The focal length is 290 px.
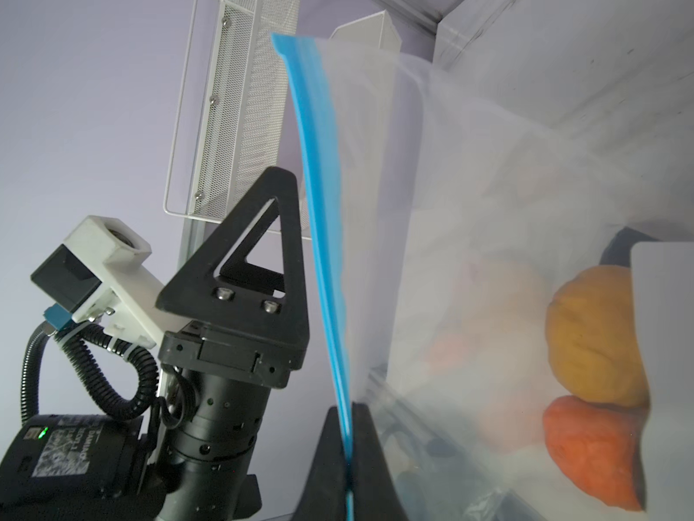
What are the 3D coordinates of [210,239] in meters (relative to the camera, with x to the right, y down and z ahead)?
(-0.061, -0.009, 0.131)

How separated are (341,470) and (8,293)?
1.789 feet

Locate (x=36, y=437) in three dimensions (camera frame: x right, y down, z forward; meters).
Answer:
(-0.155, 0.082, 0.147)

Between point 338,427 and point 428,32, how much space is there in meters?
0.77

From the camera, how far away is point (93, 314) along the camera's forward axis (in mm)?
167

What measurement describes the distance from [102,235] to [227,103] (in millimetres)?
373

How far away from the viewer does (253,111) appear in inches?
14.09

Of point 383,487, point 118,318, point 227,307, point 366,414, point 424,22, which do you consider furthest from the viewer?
point 424,22

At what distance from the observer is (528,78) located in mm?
403

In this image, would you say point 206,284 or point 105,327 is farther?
point 105,327

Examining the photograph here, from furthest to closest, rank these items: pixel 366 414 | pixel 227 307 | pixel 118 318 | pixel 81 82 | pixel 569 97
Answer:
pixel 81 82 > pixel 569 97 > pixel 118 318 > pixel 227 307 > pixel 366 414

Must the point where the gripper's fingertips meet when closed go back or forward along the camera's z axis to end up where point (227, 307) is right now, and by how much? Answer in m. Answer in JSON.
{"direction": "forward", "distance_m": 0.031}

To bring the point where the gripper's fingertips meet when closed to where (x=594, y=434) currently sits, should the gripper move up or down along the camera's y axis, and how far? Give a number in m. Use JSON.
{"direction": "down", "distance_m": 0.083}

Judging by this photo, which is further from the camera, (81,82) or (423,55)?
(423,55)

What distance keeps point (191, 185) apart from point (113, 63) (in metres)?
0.18

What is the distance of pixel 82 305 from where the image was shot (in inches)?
6.21

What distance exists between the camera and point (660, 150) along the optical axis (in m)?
0.27

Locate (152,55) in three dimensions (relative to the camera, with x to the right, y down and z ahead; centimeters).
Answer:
(-28.8, -28.5, 42.4)

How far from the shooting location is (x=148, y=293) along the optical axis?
168mm

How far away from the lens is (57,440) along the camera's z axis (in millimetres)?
149

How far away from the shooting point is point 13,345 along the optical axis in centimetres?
39.0

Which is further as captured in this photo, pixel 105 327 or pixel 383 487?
pixel 105 327

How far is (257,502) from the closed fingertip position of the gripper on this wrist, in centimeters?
15.7

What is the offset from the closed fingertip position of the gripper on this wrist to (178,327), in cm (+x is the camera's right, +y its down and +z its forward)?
(-8.9, -1.4, 6.2)

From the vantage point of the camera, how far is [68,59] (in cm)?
38.8

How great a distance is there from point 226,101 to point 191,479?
0.47 metres

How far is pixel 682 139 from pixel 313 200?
1.225 feet
